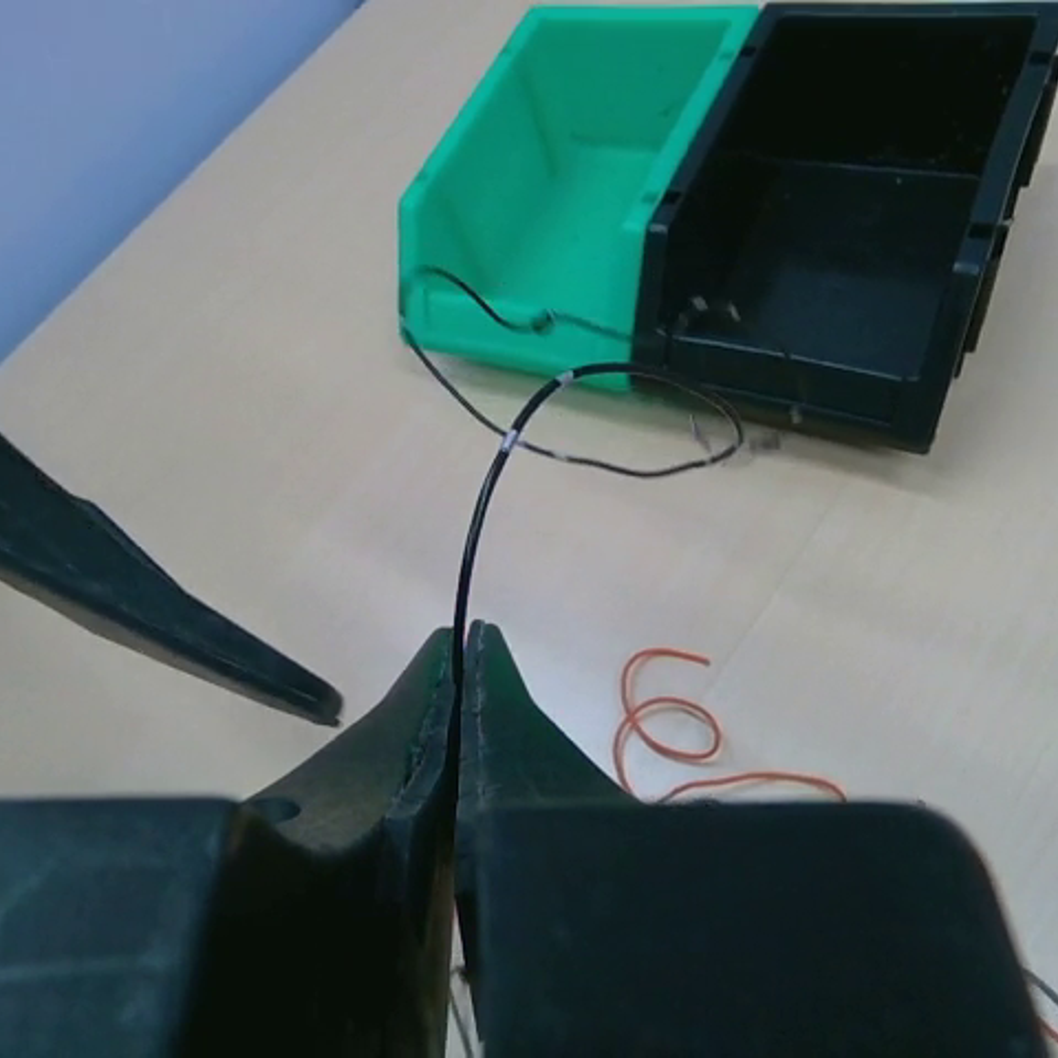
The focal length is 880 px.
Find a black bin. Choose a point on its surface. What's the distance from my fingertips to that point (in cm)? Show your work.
Where the fingertips would meet: pixel (467, 648), depth ≈ 14.9 cm
Black bin: pixel (829, 230), depth ≈ 40.9 cm
Forward = object depth − fingertip depth = 40.9 − 14.9 = 26.0 cm
Right of the fingertips ≈ 16.2 cm
Down from the fingertips ≈ -16.3 cm
Distance = √(forward² + right² + down²) = √(26.0² + 16.2² + (-16.3)²) = 34.7 cm
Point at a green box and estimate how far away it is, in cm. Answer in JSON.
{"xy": [534, 197], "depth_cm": 46.6}
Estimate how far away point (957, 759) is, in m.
0.288
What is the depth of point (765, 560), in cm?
34.3
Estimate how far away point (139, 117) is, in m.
0.621
